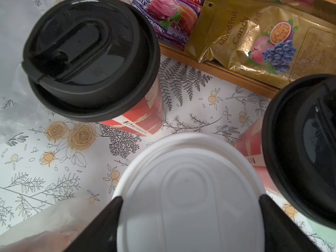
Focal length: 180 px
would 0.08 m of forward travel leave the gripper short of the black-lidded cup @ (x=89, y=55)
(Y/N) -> N
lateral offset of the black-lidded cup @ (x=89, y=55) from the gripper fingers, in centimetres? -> Estimate: 6.2 cm left.
